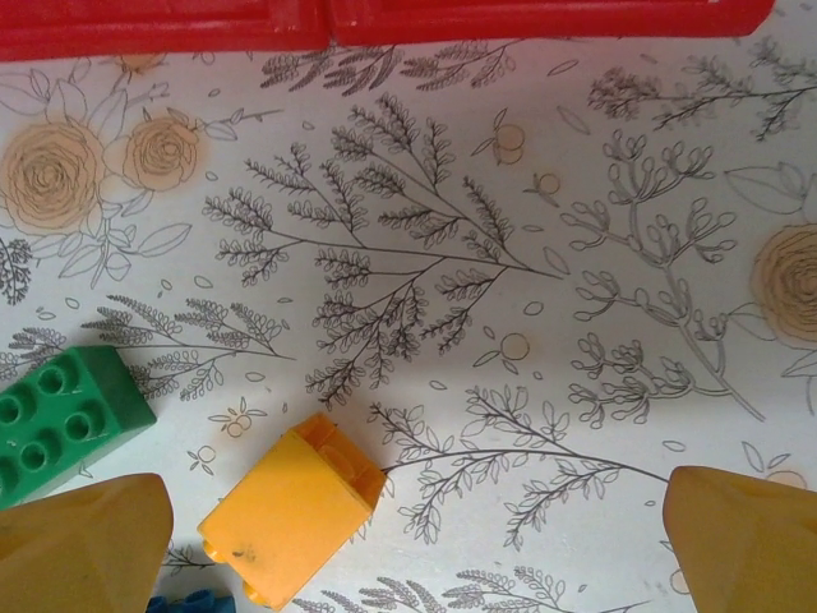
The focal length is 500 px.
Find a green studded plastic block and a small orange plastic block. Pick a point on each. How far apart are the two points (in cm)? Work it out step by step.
Green studded plastic block: at (56, 422), depth: about 15.0 cm
Small orange plastic block: at (290, 522), depth: about 13.3 cm
Offset across the image: about 7.9 cm
Depth offset = 15.0 - 13.3 = 1.7 cm
Distance = sqrt(offset across the image^2 + depth offset^2) = sqrt(7.9^2 + 1.7^2) = 8.1 cm
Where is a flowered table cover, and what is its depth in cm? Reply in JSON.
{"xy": [538, 165], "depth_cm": 16.5}
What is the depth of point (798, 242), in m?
0.16
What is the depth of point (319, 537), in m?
0.13
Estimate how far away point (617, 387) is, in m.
0.16
